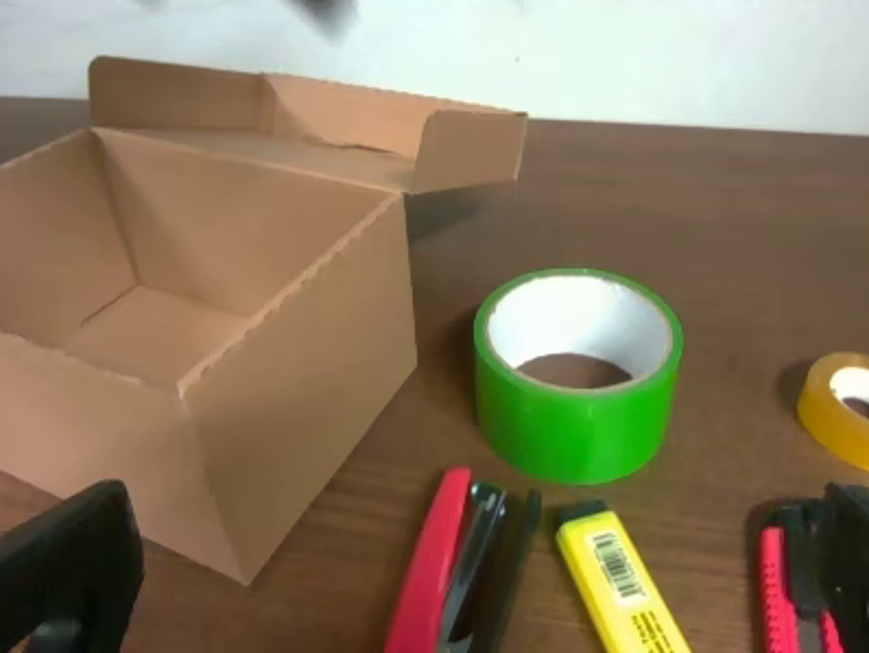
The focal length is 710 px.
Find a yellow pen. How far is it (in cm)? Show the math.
Location: (632, 619)
Edges: (586, 602), (644, 571)
Span in pixels = √((644 - 586)² + (602 - 571)²) = 66 px
Real span ≈ 2.3 cm
Distance = focal length × real span / span in pixels = 710 × 2.3 / 66 = 24.7 cm
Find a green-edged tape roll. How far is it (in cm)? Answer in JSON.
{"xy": [579, 435], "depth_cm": 28.0}
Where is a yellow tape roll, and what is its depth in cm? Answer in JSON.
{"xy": [854, 383], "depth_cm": 32.5}
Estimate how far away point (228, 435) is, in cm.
22.8
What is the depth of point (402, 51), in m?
0.611
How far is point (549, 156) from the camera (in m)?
0.558
